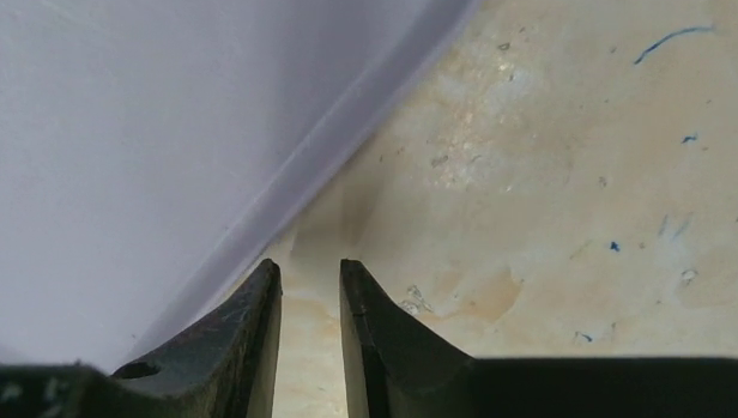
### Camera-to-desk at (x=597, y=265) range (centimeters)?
16.1 centimeters

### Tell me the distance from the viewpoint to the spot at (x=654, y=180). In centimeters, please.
14.8 centimeters

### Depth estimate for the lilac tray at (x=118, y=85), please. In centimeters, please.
13.2 centimeters

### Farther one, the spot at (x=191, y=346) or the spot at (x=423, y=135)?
the spot at (x=423, y=135)

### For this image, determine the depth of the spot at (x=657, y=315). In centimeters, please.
17.0 centimeters

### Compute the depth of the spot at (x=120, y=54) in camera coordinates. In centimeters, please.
12.9 centimeters

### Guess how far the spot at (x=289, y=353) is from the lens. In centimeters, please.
17.6 centimeters

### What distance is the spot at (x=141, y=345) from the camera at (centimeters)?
17.4 centimeters

